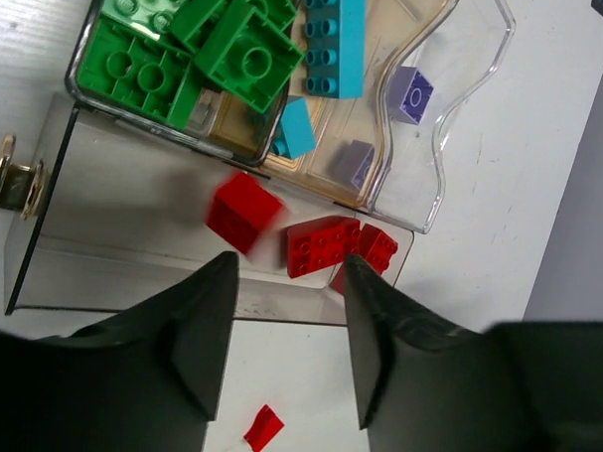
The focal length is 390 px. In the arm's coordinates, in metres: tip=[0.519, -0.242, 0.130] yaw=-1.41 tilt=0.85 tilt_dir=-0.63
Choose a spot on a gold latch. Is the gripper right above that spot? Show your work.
Gold latch: at (18, 184)
Going straight down, the gripper lands at: (179, 200)
Error right in the image ≈ -0.076 m
Error up in the image ≈ 0.030 m
Image right, in the arm's axes = (cos(yaw), sin(yaw)) = (cos(-1.41), sin(-1.41)) = (0.160, -0.987)
Image up, in the arm's axes = (-sin(yaw), cos(yaw)) = (0.987, 0.160)
Move = error right × image right + error up × image up = -0.076 × (0.160, -0.987) + 0.030 × (0.987, 0.160) = (0.017, 0.080) m
New position = tip + move = (0.519, -0.242) + (0.017, 0.080) = (0.536, -0.162) m
Length of the move = √(0.017² + 0.080²) = 0.082 m
Lined up (within 0.02 m)? 0.082 ≥ 0.02, so no
